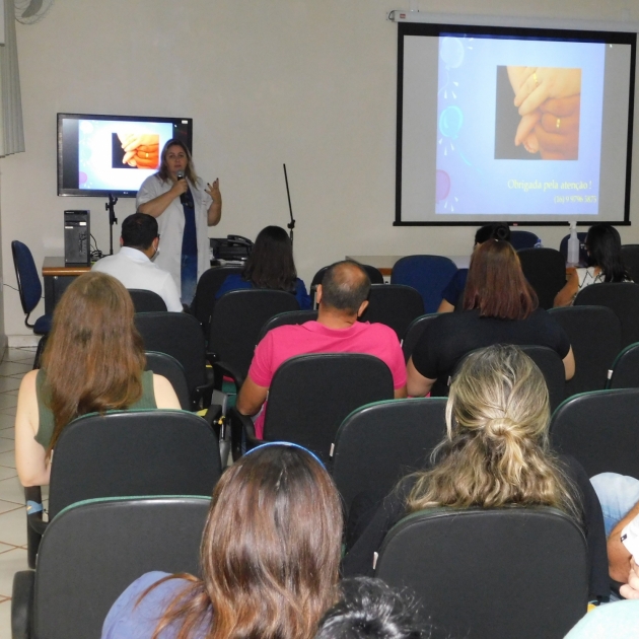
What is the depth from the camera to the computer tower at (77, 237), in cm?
628.9
